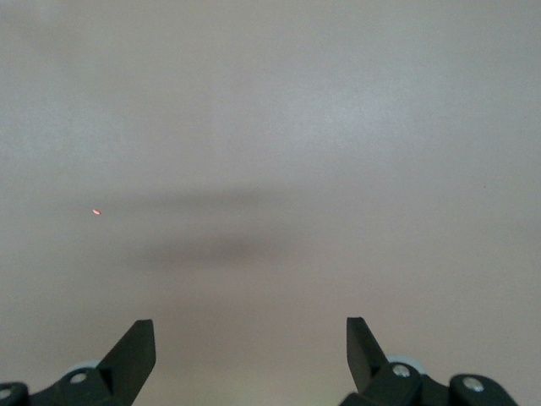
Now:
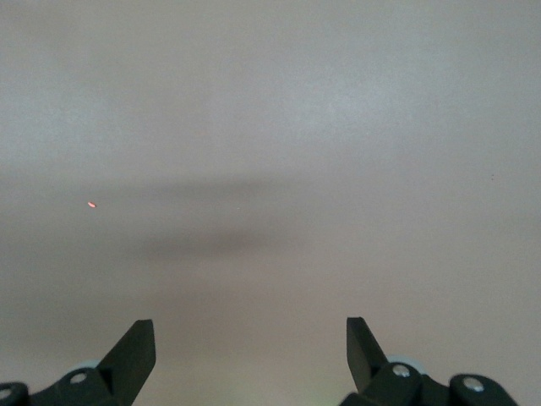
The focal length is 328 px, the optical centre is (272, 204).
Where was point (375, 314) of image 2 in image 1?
[373, 319]
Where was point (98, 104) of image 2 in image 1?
[104, 115]
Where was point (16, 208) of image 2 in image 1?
[22, 215]
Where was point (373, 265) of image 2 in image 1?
[370, 271]
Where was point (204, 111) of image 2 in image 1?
[207, 121]
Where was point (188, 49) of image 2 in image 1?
[191, 63]
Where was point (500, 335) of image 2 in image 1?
[497, 340]
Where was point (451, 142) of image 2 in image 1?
[445, 151]
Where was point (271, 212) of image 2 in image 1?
[271, 219]
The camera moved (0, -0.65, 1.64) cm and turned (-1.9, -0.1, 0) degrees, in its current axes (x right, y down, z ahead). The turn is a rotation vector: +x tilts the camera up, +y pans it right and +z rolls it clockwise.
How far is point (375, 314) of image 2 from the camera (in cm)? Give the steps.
In image 1: (373, 319)
Lens distortion: small
Without the rotation = (373, 319) rotated by (1.9, 0.1, 0) degrees = (373, 307)
Disparity in y = 307 - 314 = -7 px, too small to triangulate
Depth ≈ 60.9 cm
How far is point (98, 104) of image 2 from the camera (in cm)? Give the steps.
In image 1: (104, 115)
Lens distortion: small
Without the rotation = (104, 115) rotated by (1.9, 0.1, 0) degrees = (103, 103)
Disparity in x = 103 - 98 = 5 px, too small to triangulate
Depth ≈ 55.5 cm
